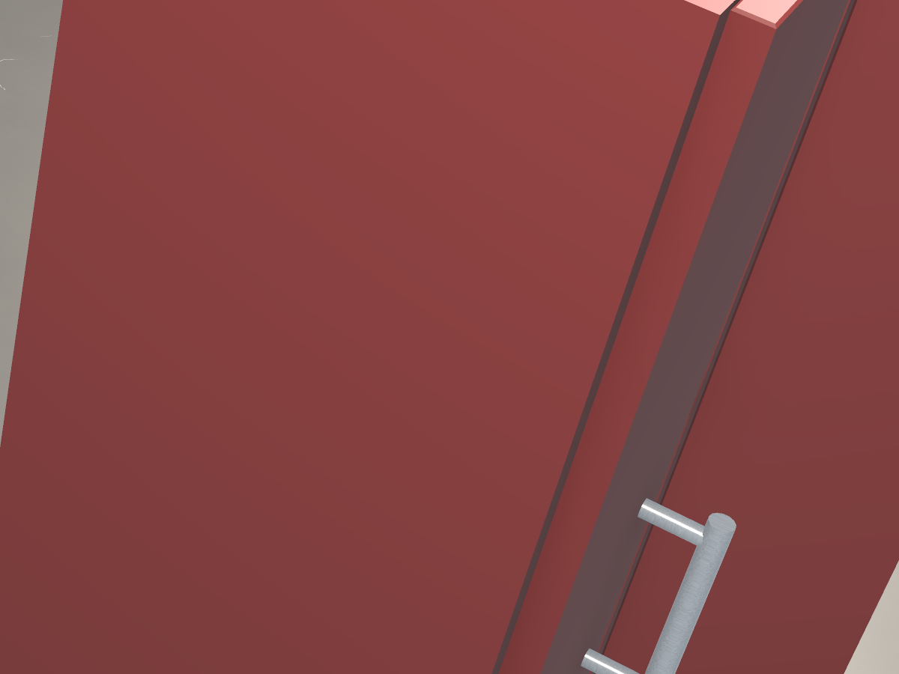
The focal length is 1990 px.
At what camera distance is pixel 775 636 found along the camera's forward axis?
3.234 feet

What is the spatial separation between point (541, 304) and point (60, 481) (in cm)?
22.3

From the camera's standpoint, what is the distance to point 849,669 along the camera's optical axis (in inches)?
47.51

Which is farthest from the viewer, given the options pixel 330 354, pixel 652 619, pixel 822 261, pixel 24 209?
pixel 24 209

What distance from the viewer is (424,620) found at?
2.281ft

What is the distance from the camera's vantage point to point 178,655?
756mm

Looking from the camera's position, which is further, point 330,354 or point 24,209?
point 24,209

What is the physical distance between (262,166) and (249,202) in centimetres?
1.5

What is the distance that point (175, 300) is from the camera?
2.228 ft

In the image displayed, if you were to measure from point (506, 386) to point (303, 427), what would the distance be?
3.24 inches

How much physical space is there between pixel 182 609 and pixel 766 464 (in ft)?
1.015

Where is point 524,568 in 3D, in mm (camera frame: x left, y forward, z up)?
(-25, 666, -77)

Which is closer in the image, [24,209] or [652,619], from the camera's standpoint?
[652,619]

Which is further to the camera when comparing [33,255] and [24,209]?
[24,209]

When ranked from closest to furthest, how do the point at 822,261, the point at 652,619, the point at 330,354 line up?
the point at 330,354 < the point at 822,261 < the point at 652,619

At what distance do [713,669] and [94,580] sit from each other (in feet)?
1.207

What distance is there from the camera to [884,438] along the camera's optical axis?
0.915 meters

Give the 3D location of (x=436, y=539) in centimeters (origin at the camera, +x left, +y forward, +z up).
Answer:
(0.4, 67.7, -6.9)

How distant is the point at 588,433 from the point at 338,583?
4.66 inches

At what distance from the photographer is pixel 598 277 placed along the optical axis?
0.604 m

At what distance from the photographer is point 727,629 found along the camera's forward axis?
98.4 centimetres

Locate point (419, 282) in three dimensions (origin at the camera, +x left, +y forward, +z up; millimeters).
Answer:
(10, 633, 17)

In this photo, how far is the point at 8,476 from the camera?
0.753 meters
